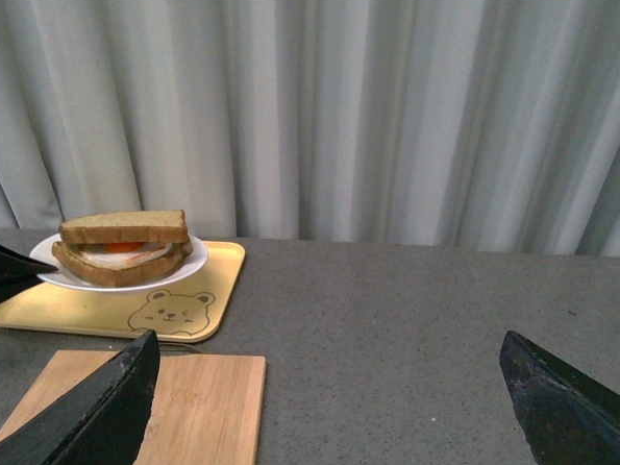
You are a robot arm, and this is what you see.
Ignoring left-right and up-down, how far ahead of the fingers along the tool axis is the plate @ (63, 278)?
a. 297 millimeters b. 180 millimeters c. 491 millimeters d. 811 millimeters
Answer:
a.
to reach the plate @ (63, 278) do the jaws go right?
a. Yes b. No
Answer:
b.
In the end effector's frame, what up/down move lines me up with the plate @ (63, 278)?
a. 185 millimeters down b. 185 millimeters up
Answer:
a.
